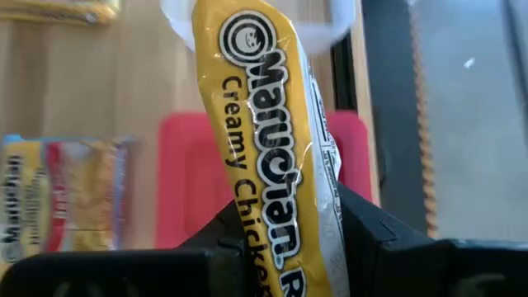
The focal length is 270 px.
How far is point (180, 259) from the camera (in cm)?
3.5
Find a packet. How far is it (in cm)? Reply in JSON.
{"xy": [259, 90], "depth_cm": 6.8}
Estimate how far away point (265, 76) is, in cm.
6.8
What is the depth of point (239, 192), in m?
0.065
